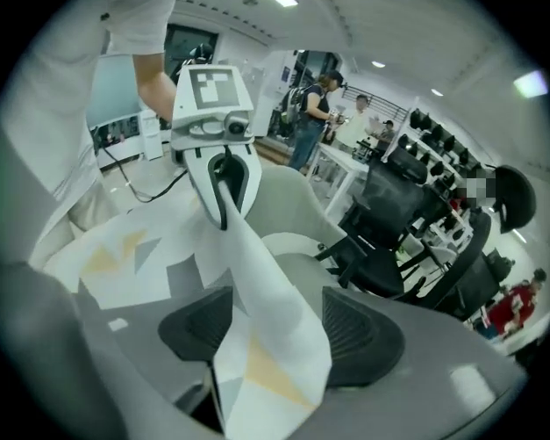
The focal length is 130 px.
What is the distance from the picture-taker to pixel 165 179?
54.76 inches

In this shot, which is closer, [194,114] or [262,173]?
[194,114]

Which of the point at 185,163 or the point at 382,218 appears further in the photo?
the point at 382,218

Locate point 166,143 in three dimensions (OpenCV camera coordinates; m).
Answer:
(-1.841, -1.305, 1.706)

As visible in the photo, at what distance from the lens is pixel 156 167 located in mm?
1541

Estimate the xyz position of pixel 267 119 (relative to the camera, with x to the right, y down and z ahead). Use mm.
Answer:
(-173, -2519, 2903)

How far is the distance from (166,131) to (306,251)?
2.869 metres

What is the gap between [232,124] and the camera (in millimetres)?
124

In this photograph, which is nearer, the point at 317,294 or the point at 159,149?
the point at 317,294

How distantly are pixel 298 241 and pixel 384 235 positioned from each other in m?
0.754

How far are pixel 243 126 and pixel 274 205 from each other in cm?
33.4

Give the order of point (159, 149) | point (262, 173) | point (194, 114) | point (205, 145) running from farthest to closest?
point (159, 149), point (262, 173), point (205, 145), point (194, 114)

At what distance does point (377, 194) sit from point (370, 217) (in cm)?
17.4

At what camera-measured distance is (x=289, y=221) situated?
533 mm

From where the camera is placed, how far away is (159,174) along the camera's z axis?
143.8 cm

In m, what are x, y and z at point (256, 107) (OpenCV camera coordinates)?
(-0.411, -2.537, 2.480)

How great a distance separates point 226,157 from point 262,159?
272.0cm

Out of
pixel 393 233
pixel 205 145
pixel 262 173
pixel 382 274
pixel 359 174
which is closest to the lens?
pixel 205 145

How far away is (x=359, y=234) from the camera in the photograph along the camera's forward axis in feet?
2.834

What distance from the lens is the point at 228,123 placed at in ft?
0.404

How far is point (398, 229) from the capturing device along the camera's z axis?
2.611 feet

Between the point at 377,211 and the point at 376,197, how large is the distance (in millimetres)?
103

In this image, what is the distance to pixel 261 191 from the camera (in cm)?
41.1
